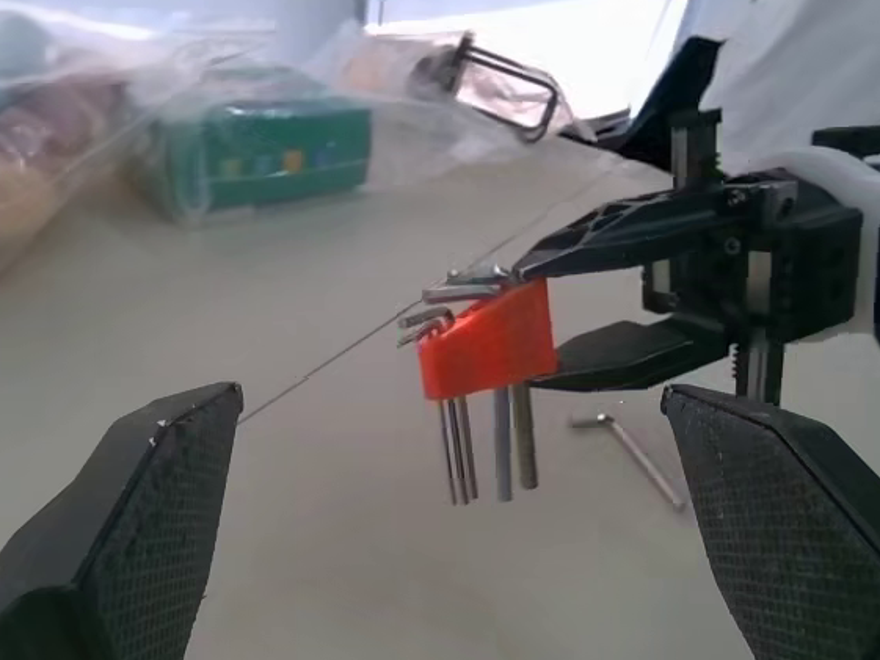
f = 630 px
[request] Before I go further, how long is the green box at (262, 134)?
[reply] 19.0 centimetres
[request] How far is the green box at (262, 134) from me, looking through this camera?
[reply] 45.4 centimetres
